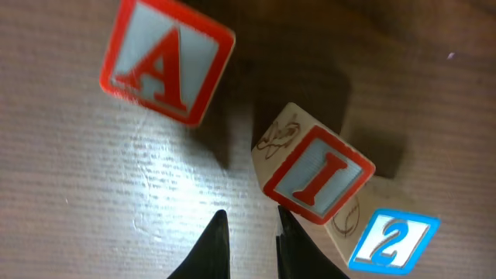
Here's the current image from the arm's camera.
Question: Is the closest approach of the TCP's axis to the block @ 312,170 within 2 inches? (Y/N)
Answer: Y.

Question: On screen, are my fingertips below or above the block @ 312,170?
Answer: Below.

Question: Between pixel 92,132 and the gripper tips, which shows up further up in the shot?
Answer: Pixel 92,132.

